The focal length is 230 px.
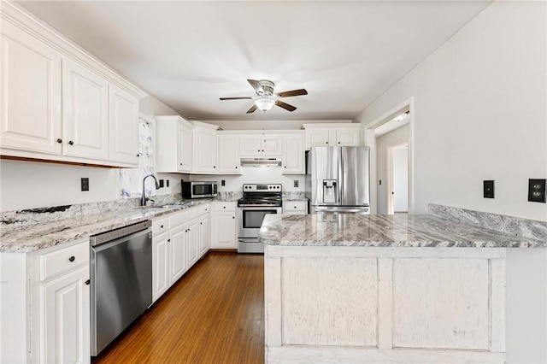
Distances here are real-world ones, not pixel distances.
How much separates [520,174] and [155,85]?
357cm

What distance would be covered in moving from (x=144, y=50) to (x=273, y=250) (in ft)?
7.09

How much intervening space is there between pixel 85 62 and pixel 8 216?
4.06 feet

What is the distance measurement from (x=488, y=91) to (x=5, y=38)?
119 inches

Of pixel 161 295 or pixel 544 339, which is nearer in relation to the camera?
pixel 544 339

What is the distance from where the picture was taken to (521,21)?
1352mm

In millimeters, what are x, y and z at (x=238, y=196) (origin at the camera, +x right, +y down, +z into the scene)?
(-718, 286, 4609)

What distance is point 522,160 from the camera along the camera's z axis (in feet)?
4.46

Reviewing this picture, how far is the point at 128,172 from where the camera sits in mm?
2793

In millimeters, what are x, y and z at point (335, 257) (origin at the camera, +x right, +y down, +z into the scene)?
(397, 484, 1458)

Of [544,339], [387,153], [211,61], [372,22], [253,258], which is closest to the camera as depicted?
[544,339]

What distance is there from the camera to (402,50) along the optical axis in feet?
6.99

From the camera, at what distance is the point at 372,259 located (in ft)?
4.73

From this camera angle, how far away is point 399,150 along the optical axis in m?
7.45

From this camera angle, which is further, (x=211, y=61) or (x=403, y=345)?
(x=211, y=61)

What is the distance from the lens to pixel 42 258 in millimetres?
1197

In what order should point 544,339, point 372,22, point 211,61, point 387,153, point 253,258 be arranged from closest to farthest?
1. point 544,339
2. point 372,22
3. point 211,61
4. point 253,258
5. point 387,153

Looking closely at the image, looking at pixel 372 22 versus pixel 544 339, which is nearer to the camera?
pixel 544 339

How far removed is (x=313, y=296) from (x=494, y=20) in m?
2.20

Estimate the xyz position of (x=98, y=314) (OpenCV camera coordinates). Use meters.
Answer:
(-1.20, 0.91, 1.57)

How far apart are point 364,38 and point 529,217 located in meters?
1.72

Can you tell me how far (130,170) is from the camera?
283 cm

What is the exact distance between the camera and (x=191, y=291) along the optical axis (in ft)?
8.58
